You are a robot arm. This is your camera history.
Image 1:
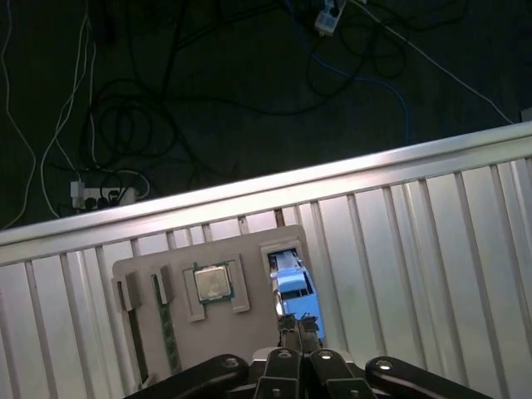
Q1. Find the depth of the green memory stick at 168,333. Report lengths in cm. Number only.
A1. 33.0

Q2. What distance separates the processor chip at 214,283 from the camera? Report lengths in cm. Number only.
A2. 33.1

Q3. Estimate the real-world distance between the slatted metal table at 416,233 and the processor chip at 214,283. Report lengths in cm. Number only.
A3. 21.9

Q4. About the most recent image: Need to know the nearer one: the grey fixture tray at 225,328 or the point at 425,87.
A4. grey fixture tray at 225,328

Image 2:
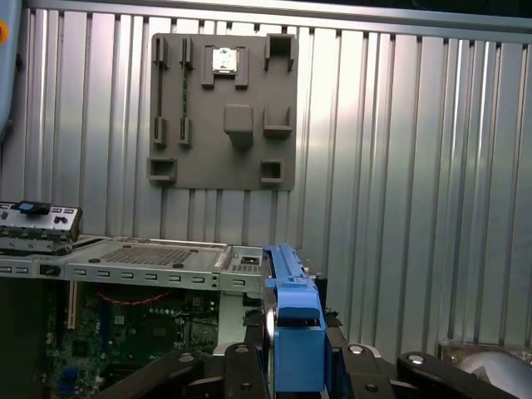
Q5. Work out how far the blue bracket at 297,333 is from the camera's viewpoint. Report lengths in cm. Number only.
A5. 13.3

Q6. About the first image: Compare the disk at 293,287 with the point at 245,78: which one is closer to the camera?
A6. disk at 293,287

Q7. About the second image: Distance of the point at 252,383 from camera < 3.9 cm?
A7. No.

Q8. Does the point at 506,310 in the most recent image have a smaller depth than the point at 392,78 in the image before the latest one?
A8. Yes.

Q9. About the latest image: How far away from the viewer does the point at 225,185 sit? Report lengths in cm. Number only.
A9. 46.8

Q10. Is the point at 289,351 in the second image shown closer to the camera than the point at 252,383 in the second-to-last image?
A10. No.

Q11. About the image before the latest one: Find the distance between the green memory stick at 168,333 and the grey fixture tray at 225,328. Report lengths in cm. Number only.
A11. 5.8

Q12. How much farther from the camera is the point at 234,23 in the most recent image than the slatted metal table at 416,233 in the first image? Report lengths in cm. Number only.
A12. 11.7

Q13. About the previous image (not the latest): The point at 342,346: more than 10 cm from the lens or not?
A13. Yes.

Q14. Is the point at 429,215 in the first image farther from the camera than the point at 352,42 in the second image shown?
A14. No.

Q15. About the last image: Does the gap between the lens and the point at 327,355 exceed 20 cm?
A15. No.

